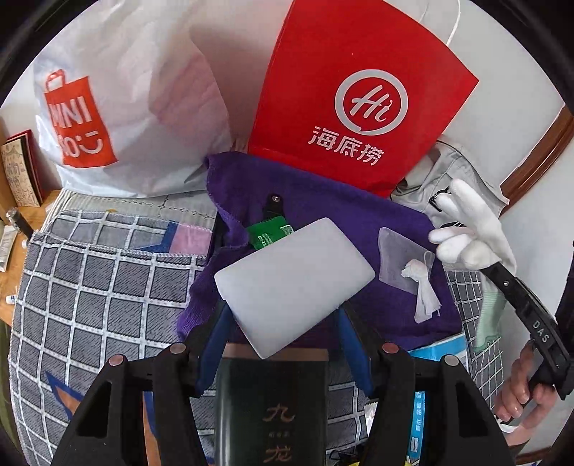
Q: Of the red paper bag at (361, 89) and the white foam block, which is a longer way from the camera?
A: red paper bag
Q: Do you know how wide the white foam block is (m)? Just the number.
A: 0.048
